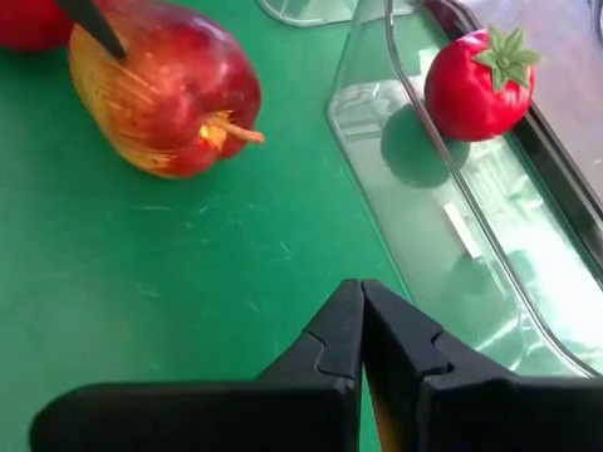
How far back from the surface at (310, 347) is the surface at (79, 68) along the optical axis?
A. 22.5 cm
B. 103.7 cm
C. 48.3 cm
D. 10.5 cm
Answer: D
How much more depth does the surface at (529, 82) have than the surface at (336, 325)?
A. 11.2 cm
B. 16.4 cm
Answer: B
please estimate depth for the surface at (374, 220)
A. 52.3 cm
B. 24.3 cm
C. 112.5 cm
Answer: B
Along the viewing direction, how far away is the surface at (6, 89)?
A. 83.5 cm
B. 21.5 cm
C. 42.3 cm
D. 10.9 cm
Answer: B
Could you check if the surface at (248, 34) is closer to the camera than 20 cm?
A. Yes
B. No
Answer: B
